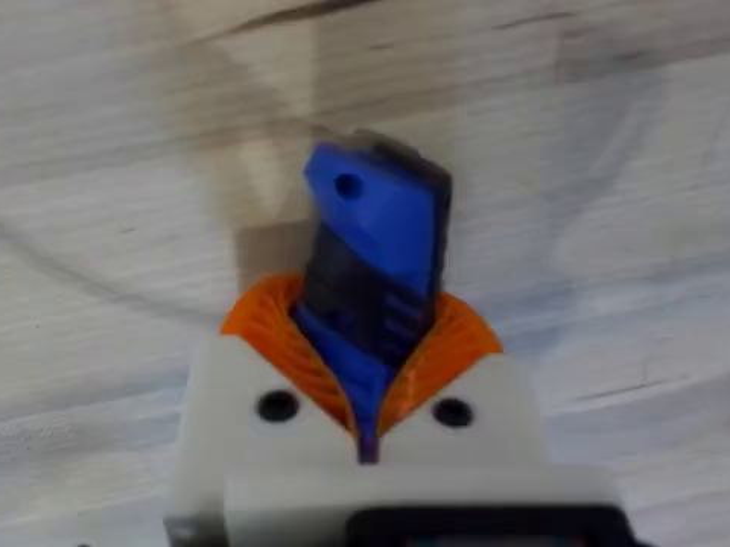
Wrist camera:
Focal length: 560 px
In the actual world, the surface at <29, 389> is how far from the surface at <2, 306>?
a. 37 millimetres
b. 77 millimetres

a

In the actual world, the surface at <710, 23> is how far from the surface at <113, 53>?
a. 325 millimetres
b. 185 millimetres

b

In the actual world, the surface at <47, 216> is how far from the surface at <475, 66>?
a. 303 millimetres
b. 143 millimetres

b

Guess how far the surface at <57, 91> is from the lens.
a. 326 millimetres
b. 37 millimetres
c. 76 millimetres
d. 157 millimetres

d

Say the depth of the surface at <710, 23>.
a. 107 millimetres
b. 38 millimetres
c. 64 millimetres
d. 180 millimetres

d

the depth at the surface at <113, 53>?
a. 155 millimetres
b. 81 millimetres

a

How far does the surface at <29, 389> lie from the point of view of this shot?
a. 204 millimetres
b. 418 millimetres

a

distance from camera to the surface at <2, 306>?
a. 50 millimetres
b. 97 millimetres
c. 186 millimetres
d. 26 millimetres

c

